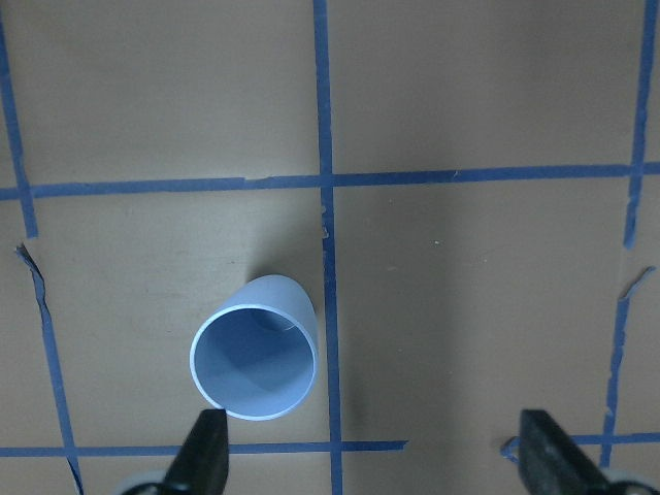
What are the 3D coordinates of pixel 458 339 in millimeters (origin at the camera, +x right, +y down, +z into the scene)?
(106, 76, 403)

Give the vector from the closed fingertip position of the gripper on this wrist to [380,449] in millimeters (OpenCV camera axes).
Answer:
(30, 121, 268)

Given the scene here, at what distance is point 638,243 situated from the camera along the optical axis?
1.253ft

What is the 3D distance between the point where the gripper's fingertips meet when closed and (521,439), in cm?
4.7

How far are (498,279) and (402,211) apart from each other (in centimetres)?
9.8

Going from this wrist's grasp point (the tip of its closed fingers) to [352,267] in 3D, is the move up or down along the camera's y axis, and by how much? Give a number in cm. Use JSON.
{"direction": "up", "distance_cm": 4.3}

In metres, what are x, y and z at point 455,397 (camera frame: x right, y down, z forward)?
(0.106, 0.129, 0.416)

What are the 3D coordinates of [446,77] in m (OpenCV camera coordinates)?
(0.084, -0.127, 0.355)

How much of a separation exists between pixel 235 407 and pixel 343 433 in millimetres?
144

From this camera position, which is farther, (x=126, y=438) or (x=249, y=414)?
(x=126, y=438)

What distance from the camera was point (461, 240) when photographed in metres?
0.383

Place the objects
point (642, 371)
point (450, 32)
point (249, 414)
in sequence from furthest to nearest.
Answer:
point (642, 371)
point (450, 32)
point (249, 414)

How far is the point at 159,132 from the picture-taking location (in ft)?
1.203

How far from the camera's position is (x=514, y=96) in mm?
358

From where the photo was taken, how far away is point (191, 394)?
419mm

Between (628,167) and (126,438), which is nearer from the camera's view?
(628,167)

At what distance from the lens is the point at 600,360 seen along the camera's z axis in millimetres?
406

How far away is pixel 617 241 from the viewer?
38.2 cm

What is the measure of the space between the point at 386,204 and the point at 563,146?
0.464 ft

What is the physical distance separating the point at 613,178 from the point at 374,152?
18.6cm

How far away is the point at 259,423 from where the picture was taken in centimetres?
42.5

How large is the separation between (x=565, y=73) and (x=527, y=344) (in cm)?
21.7

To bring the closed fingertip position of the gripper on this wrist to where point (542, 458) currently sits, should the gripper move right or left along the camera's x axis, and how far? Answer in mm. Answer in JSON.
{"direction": "right", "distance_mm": 44}

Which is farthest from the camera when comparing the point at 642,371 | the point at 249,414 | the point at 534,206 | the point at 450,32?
the point at 642,371

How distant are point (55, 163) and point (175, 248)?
0.368 ft

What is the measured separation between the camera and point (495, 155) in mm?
367

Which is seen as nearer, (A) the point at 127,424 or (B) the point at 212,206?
(B) the point at 212,206
